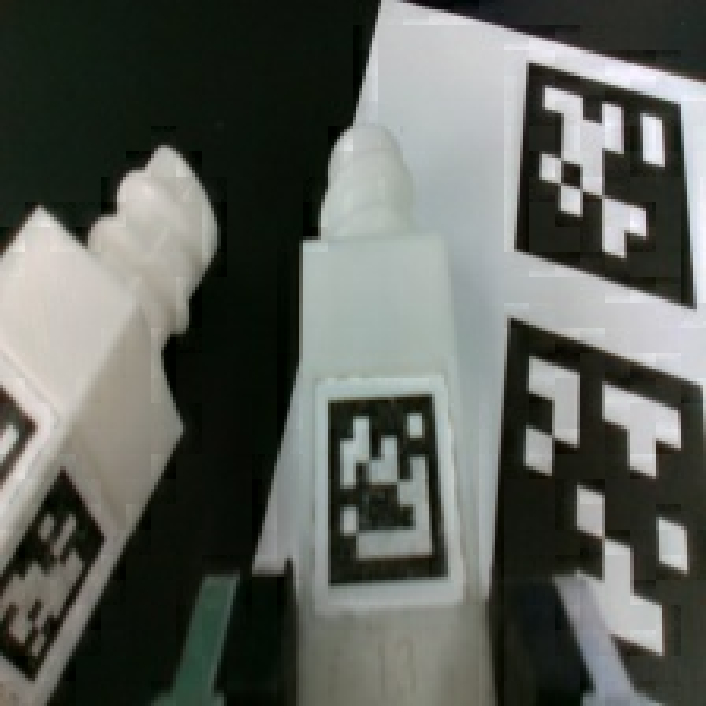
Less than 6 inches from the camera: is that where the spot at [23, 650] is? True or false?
True
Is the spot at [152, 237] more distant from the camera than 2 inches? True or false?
True
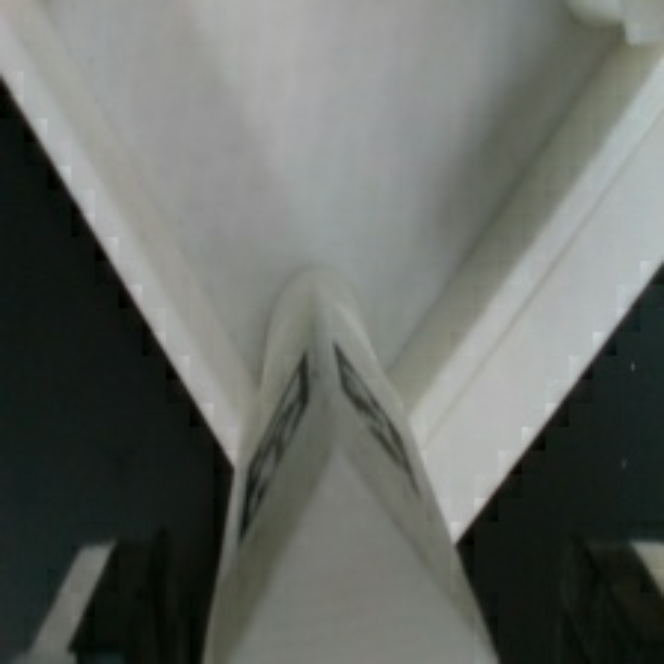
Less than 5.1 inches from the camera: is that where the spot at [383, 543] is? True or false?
True
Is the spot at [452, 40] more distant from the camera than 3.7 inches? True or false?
True
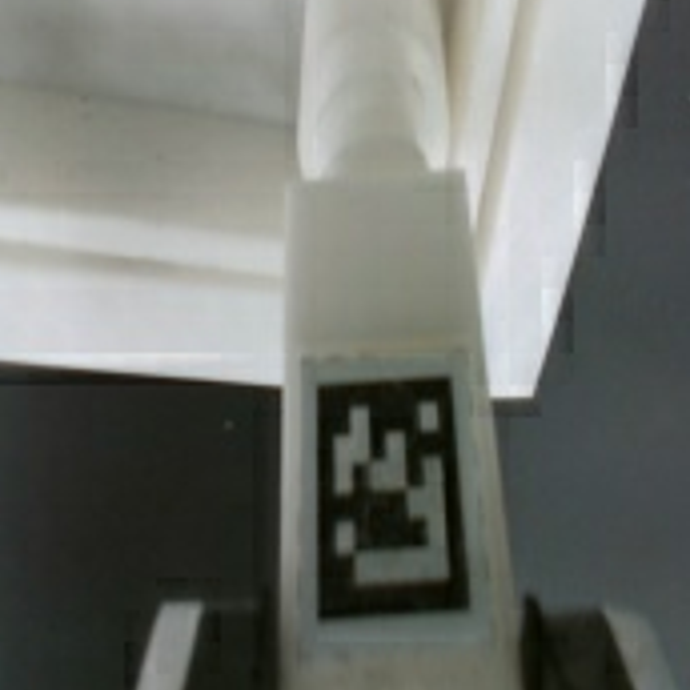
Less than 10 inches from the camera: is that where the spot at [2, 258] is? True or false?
True
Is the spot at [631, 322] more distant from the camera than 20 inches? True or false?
False
